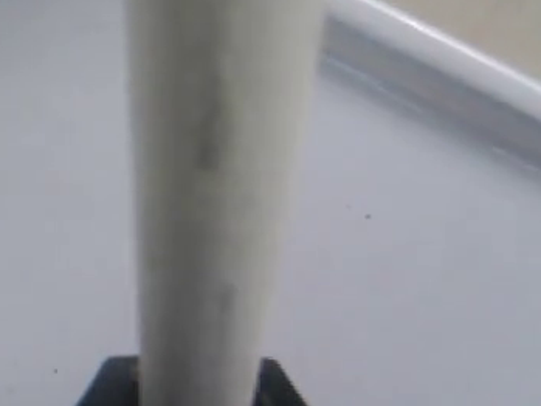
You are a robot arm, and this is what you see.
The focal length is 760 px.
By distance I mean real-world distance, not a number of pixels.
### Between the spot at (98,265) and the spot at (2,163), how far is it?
3.4 centimetres

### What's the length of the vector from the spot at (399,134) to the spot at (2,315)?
10.6 centimetres

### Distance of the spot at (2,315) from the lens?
18.7 centimetres

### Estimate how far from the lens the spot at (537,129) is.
17.5 centimetres

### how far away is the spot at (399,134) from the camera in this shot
17.4 centimetres

